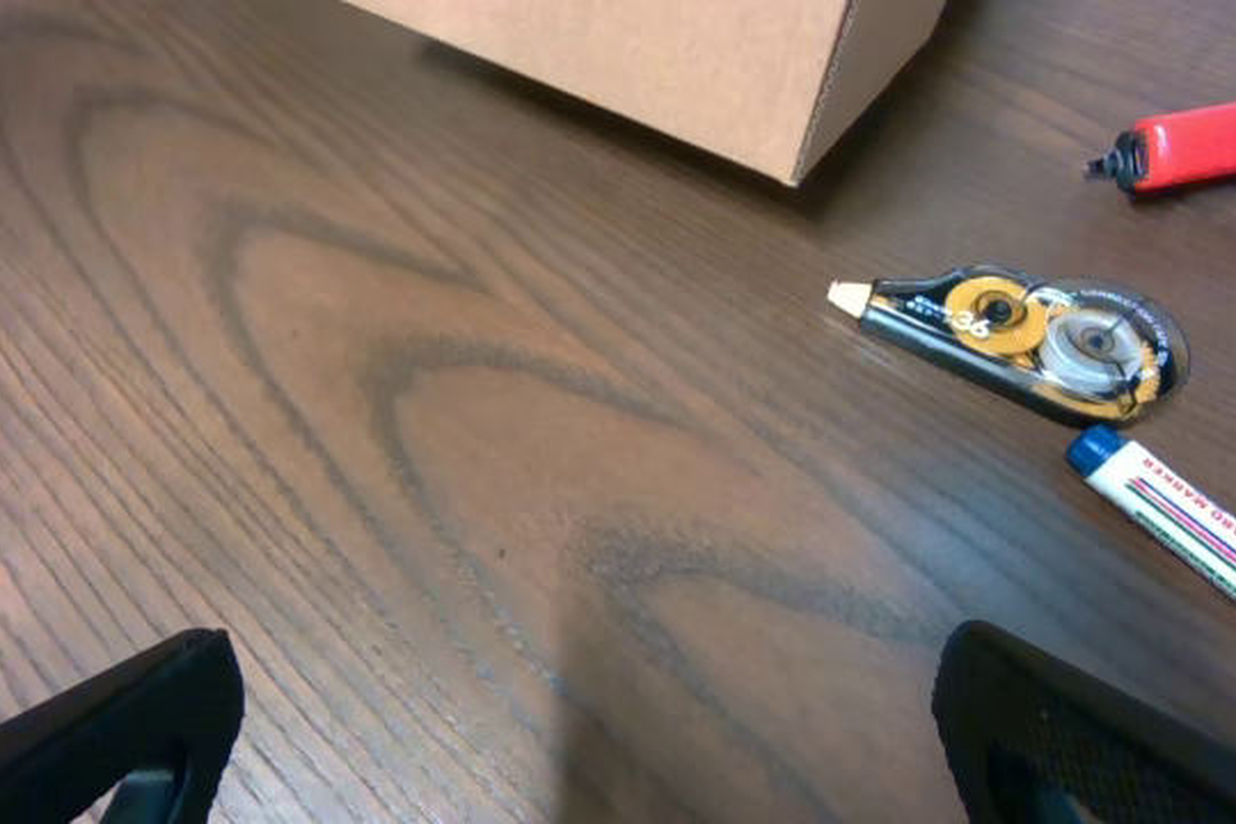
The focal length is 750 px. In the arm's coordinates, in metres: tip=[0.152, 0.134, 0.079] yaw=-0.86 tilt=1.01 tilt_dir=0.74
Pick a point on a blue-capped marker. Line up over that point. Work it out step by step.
Blue-capped marker: at (1230, 552)
Going straight down, the gripper lands at: (599, 775)
Offset right in the picture ~ 0.155 m
Offset up in the picture ~ 0.047 m
Picture right, in the arm's axes = (cos(yaw), sin(yaw)) = (cos(-0.86), sin(-0.86)) = (0.652, -0.758)
Picture up, in the arm's axes = (-sin(yaw), cos(yaw)) = (0.758, 0.652)
Move = offset right * picture right + offset up * picture up = 0.155 * (0.652, -0.758) + 0.047 * (0.758, 0.652) = (0.137, -0.087) m
Goal = tip + move = (0.152, 0.134) + (0.137, -0.087) = (0.289, 0.047) m
Length of the move = sqrt(0.137**2 + (-0.087)**2) = 0.162 m
Lined up before the move (within 0.02 m)? 0.162 >= 0.02, so no
